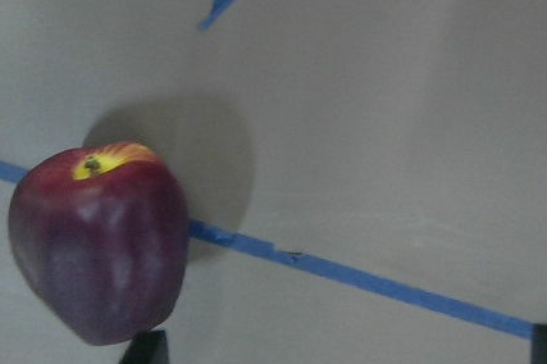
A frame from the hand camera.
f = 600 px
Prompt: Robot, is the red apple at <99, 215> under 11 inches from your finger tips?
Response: yes

